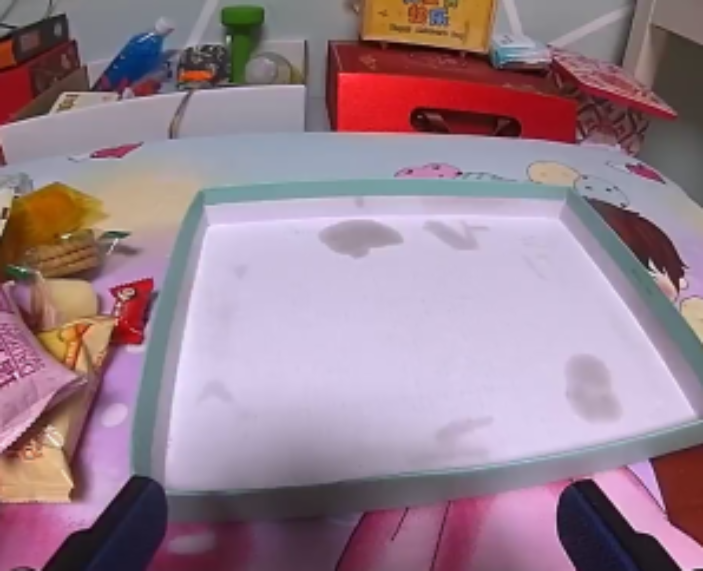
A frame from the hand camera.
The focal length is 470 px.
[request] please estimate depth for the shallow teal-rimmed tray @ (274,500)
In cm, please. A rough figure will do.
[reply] 16 cm
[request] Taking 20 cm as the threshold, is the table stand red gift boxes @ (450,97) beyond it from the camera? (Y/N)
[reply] Y
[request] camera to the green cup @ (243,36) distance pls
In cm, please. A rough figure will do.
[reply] 68 cm
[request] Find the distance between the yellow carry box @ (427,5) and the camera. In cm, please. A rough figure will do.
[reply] 62 cm
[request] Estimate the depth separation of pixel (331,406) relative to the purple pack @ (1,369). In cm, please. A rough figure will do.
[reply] 6 cm
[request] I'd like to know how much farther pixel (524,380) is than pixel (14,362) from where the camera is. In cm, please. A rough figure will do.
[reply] 7 cm
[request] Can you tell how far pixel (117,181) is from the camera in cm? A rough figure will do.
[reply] 39 cm
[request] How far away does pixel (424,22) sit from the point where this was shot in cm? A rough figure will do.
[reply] 63 cm
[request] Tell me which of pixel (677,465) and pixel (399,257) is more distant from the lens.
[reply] pixel (399,257)
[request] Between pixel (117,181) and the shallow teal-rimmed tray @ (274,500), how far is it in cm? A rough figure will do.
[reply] 34 cm
